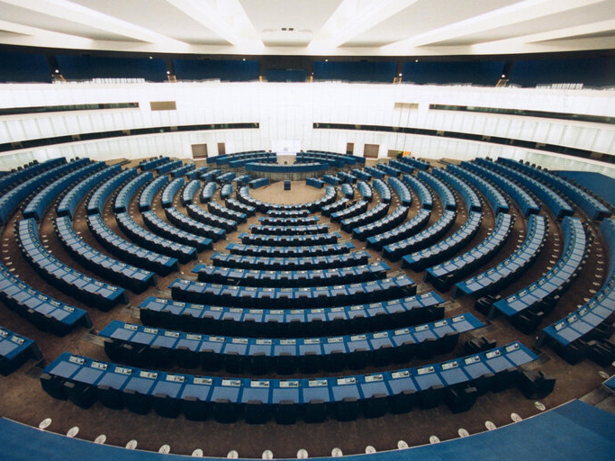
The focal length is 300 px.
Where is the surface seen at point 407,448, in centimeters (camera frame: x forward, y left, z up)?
(651, -218, -476)

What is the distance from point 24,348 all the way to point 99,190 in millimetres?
15227

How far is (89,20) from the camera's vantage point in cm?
1963

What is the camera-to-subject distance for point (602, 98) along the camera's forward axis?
22.3 meters

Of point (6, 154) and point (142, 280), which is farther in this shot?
point (6, 154)

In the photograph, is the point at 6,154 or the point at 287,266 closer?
the point at 287,266

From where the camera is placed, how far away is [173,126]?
3302cm

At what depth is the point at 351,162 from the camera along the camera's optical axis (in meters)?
32.4

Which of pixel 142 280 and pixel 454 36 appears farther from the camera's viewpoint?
pixel 454 36

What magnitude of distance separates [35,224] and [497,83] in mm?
42127

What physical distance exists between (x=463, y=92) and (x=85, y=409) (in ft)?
117

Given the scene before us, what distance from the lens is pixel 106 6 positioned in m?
15.7

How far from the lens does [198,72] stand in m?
35.7

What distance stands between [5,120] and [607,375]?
126 ft

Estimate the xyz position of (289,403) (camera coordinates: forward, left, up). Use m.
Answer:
(7.03, 0.43, -4.09)

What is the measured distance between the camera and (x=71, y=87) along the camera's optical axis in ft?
87.2

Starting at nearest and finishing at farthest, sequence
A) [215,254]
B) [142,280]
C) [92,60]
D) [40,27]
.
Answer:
[142,280] < [215,254] < [40,27] < [92,60]

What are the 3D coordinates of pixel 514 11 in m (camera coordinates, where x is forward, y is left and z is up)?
(17.52, -12.10, 12.82)

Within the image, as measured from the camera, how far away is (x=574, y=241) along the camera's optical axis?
13817 mm

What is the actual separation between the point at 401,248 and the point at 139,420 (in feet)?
41.1

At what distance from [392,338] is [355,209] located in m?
12.6

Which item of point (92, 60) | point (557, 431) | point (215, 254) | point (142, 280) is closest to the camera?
point (557, 431)

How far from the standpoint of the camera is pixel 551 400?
815cm
